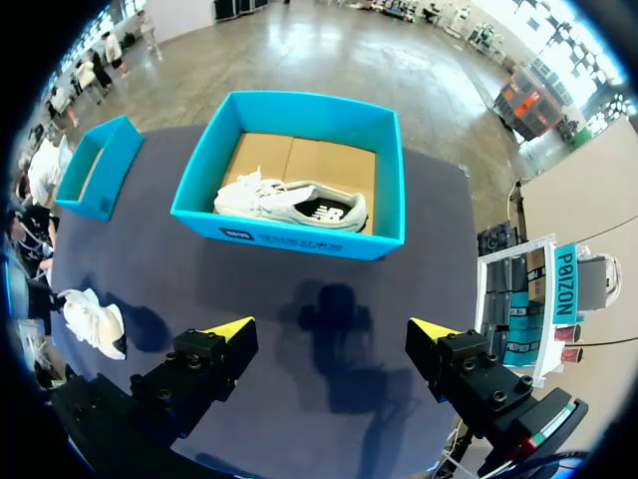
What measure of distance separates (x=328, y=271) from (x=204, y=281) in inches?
10.27

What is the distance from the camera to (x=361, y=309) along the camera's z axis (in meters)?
0.406

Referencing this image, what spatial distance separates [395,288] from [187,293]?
0.445 metres

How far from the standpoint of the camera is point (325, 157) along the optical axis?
0.470m

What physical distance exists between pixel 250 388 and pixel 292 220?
350 millimetres

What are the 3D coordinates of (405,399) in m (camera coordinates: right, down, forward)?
(0.166, 0.355, 0.367)

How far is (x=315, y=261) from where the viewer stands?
416mm

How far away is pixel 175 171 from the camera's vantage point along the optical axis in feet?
1.365

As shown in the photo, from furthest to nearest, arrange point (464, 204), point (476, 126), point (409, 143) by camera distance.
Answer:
point (476, 126), point (409, 143), point (464, 204)

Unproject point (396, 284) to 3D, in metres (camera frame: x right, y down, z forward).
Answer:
(0.134, 0.084, 0.429)

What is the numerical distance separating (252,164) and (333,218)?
24.0 cm

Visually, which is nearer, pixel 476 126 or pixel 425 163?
pixel 425 163

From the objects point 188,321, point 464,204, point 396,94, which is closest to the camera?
point 188,321

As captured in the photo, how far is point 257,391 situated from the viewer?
33.4 centimetres

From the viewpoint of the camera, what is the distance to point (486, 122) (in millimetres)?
2009

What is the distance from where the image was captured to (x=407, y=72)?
6.428 ft

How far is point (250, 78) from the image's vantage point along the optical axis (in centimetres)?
154.6

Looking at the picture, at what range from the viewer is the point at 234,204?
346 millimetres

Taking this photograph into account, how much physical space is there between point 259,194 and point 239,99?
0.250 metres

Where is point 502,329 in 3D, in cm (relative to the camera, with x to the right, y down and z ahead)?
(106.5, 52.9, 91.6)

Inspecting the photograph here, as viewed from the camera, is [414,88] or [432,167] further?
[414,88]

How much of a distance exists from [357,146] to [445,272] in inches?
14.94
